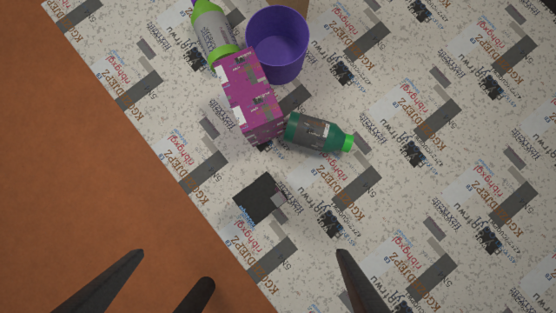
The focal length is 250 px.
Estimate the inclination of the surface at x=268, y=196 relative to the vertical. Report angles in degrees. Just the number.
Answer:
90
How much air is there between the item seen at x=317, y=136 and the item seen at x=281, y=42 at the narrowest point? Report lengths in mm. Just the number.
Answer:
57
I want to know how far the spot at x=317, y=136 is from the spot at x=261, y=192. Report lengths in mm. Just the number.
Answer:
134
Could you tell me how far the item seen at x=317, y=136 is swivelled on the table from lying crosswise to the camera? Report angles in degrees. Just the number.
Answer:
16
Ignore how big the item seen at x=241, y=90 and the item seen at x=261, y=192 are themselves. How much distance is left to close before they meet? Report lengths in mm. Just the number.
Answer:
54
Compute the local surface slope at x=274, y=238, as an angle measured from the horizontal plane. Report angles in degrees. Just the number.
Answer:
0
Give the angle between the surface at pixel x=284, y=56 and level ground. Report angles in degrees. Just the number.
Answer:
0
